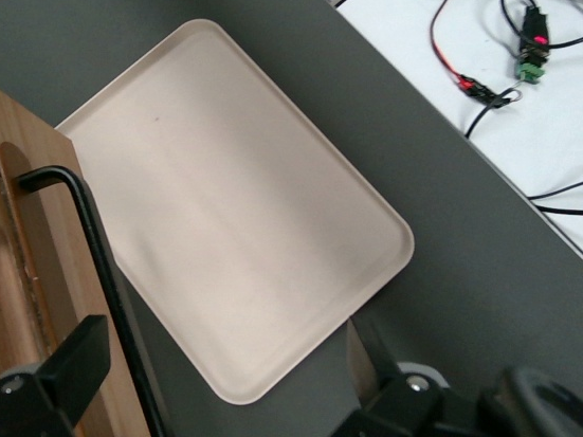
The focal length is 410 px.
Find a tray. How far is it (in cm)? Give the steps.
Position in the image: (250, 236)
Edges: (110, 84), (332, 332)
Size in pixels = √((332 − 110)² + (332 − 84)²) = 333 px
Actual size ≈ 38.8 cm
Distance from the camera = focal length × actual size ÷ size in pixels = 410 × 38.8 ÷ 333 = 47.8 cm
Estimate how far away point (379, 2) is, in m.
0.516
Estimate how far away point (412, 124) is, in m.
0.475
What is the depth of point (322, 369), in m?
0.429
